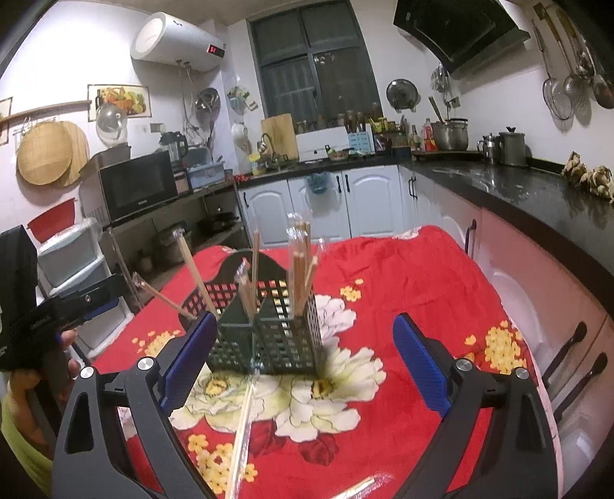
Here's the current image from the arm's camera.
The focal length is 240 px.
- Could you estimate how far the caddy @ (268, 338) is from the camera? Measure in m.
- Approx. 0.263 m.
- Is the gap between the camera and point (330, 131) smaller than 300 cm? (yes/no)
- Yes.
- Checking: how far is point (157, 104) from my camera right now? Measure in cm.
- Approx. 129.7 cm.
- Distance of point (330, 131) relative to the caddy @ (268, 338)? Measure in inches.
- Approx. 83.4 in.
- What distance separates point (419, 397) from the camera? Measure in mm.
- Approx. 208 mm.
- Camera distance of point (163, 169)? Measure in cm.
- Approx. 96.3 cm.
